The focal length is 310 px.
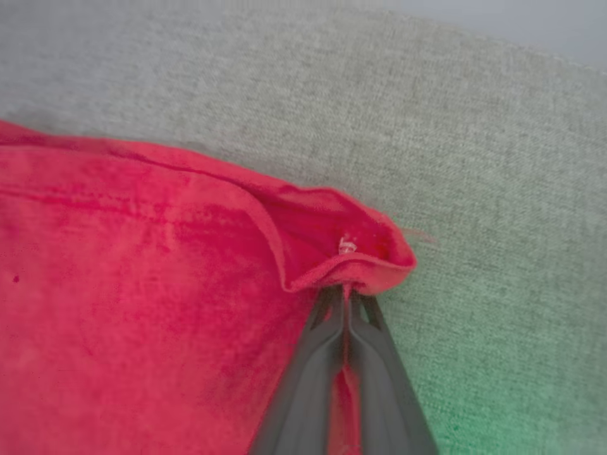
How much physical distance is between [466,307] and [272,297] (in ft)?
0.214

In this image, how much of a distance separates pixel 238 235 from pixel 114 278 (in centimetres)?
4.2

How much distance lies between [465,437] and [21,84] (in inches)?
8.14

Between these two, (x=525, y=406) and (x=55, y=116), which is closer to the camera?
(x=525, y=406)

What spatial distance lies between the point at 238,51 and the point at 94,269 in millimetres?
92

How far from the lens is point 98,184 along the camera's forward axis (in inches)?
4.49

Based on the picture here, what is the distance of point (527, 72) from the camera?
10.7cm

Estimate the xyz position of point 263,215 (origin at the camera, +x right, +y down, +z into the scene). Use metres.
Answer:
(-0.012, -0.004, 0.103)

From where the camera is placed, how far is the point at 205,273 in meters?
0.105

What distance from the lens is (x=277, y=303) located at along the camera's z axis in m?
0.101

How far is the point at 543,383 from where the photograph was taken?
0.092m

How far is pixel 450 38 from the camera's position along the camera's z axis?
112 millimetres

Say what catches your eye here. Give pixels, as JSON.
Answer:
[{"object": "garment", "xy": [349, 259]}]

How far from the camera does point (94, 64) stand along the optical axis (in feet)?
0.420

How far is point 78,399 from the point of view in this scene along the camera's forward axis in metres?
0.103

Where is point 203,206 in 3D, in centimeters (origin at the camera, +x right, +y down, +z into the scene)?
(-3.3, -0.7, 10.9)
